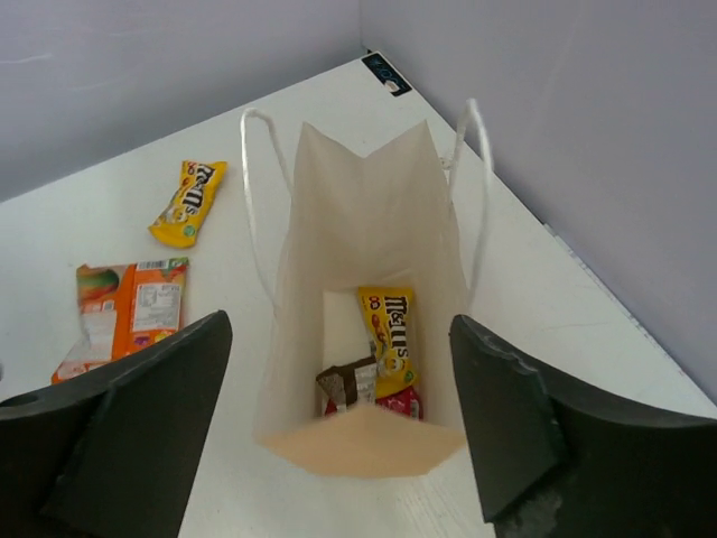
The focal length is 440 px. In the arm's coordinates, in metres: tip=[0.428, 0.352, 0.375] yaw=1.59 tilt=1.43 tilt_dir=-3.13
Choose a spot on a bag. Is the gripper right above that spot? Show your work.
Bag: at (387, 195)
Where the gripper would land: (355, 468)
Error right in the picture ≈ 0.027 m
Error up in the picture ≈ 0.169 m
Picture right, in the arm's axes = (cos(yaw), sin(yaw)) = (cos(1.59), sin(1.59)) = (-0.019, 1.000)
Picture up, in the arm's axes = (-sin(yaw), cos(yaw)) = (-1.000, -0.019)
Move = error right × picture right + error up × picture up = 0.027 × (-0.019, 1.000) + 0.169 × (-1.000, -0.019) = (-0.170, 0.024) m
Target = tip + move = (0.428, 0.352) + (-0.170, 0.024) = (0.258, 0.376) m
Distance to move = √((-0.170)² + 0.024²) = 0.172 m
Lined up (within 0.02 m)? 0.172 ≥ 0.02, so no
